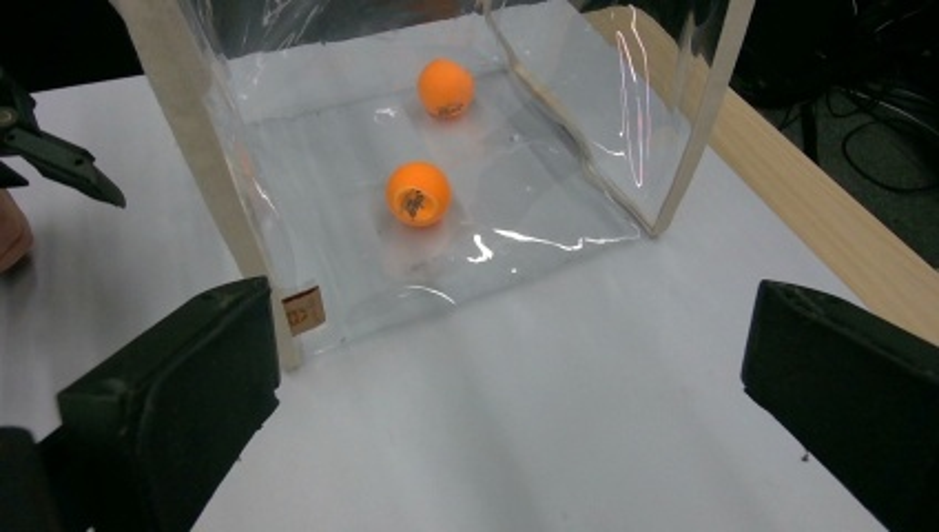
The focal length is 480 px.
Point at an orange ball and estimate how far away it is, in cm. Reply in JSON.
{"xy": [444, 83], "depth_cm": 34.7}
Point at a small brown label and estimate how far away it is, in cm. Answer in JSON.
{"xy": [304, 311], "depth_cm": 22.3}
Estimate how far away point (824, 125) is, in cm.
139.5
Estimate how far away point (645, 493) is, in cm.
23.3
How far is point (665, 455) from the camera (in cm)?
24.3
